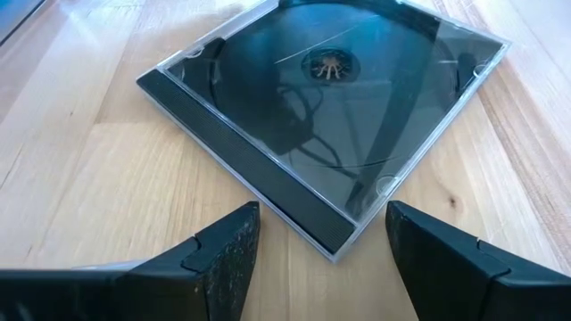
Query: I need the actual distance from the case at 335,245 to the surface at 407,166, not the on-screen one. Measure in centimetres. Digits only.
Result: 4.7
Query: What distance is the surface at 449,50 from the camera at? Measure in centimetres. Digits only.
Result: 15.7
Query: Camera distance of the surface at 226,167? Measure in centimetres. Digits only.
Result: 12.4
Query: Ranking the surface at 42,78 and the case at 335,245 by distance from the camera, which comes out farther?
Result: surface at 42,78
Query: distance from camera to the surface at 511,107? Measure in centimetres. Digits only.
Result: 13.8
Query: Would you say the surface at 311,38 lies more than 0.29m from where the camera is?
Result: No
